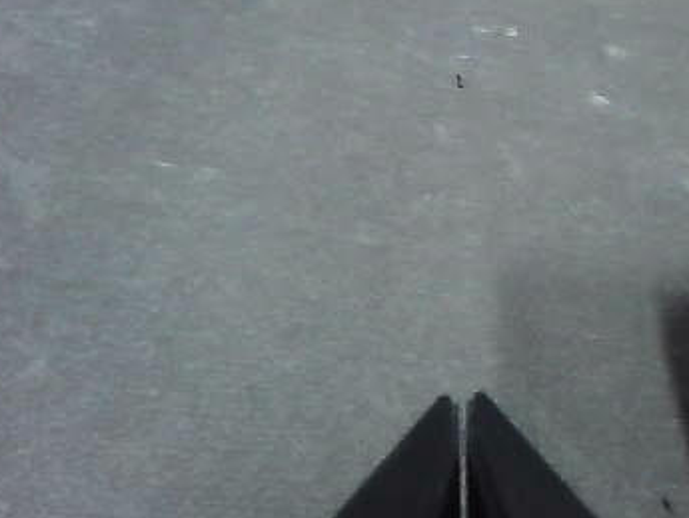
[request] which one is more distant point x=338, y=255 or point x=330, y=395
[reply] Point x=338, y=255
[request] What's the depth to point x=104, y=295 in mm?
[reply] About 318 mm
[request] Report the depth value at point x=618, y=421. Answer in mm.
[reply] About 297 mm
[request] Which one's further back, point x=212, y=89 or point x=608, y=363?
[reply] Point x=212, y=89
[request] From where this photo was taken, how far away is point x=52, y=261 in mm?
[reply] About 328 mm
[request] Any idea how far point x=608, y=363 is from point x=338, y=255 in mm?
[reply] About 108 mm
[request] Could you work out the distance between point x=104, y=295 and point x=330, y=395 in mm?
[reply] About 84 mm
